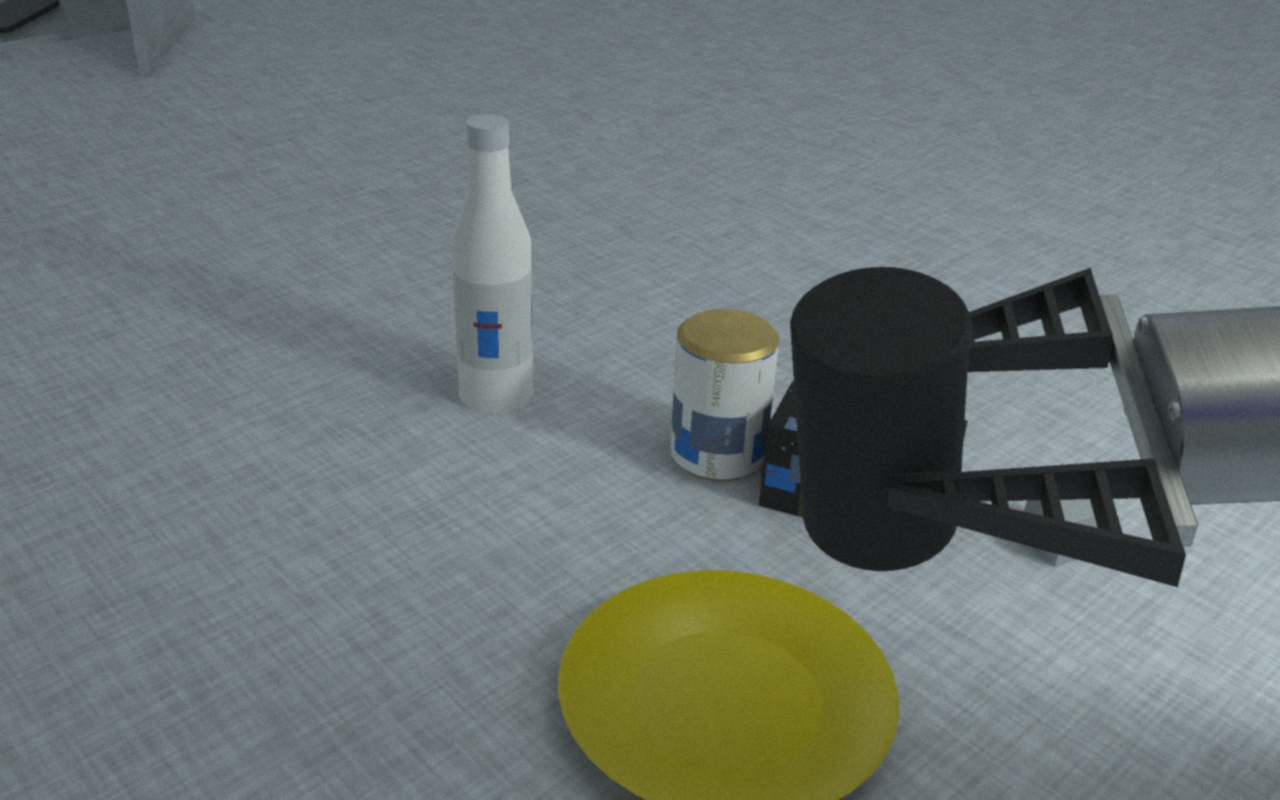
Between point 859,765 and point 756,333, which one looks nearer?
point 859,765

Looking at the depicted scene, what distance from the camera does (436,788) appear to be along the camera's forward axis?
680 millimetres

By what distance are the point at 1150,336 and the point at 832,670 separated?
45.4 centimetres

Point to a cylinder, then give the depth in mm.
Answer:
(877, 408), 315 mm

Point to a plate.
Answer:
(728, 690)

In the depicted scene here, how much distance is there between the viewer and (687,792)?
2.189 feet

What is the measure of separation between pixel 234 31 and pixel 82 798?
1398mm

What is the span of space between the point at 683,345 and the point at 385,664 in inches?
11.83

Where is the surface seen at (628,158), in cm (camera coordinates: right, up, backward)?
(-1.3, 28.2, -145.4)

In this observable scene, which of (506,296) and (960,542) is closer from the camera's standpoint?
(960,542)

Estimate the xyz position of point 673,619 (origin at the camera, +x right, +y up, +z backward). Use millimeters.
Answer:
(21, -139, -787)

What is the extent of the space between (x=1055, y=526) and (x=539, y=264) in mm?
943

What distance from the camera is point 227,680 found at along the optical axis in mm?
741

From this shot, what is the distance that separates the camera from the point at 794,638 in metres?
0.777

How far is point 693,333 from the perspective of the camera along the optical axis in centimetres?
89.0

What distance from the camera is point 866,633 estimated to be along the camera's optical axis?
2.522 feet

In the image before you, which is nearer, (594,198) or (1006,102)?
(594,198)

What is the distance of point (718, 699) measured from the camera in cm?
73.7

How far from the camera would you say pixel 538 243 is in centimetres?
125.5
